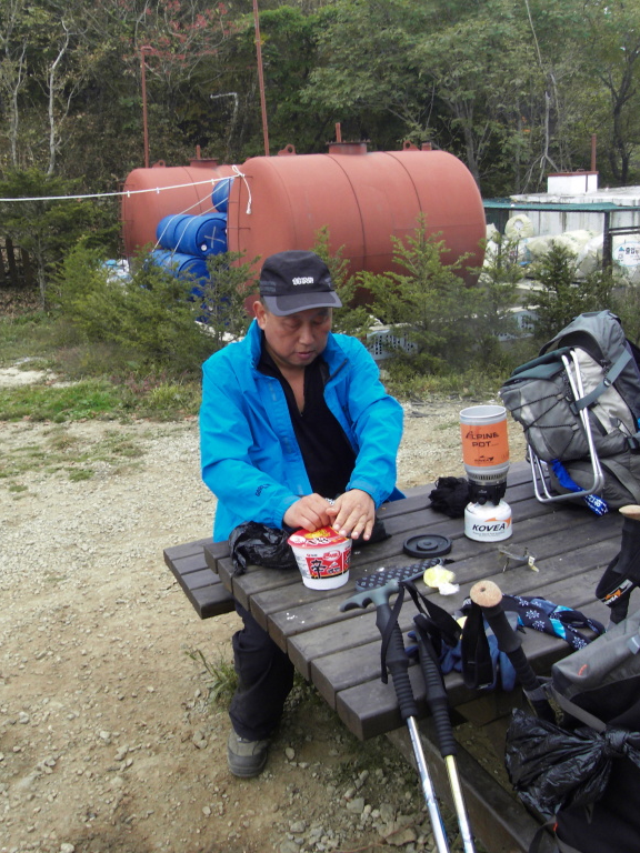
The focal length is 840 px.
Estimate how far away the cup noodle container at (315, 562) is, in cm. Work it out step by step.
Edge pixels: (287, 542), (351, 542)
Real span ~ 18.0 cm
Apparent span = 351 - 287 = 64 px
Depth = focal length * real span / apparent span = 840 * 18.0 / 64 = 236.2 cm
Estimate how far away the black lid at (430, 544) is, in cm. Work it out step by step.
Edge pixels: (403, 546), (452, 546)
Real span ~ 14.9 cm
Apparent span = 452 - 403 = 49 px
Depth = focal length * real span / apparent span = 840 * 14.9 / 49 = 255.4 cm
